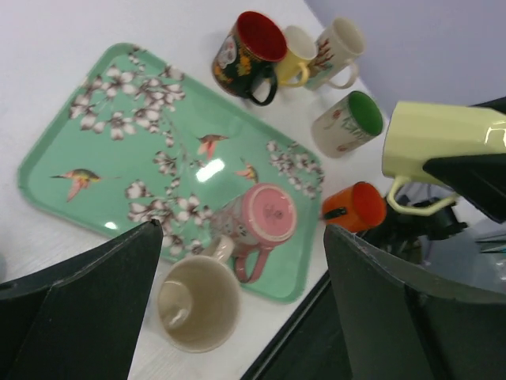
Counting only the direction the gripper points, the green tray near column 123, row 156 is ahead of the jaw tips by 24.6 cm.
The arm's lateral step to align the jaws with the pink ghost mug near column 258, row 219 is 1.2 cm right.
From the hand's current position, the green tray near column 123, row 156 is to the left.
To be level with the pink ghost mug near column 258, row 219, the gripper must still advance 14.5 cm.
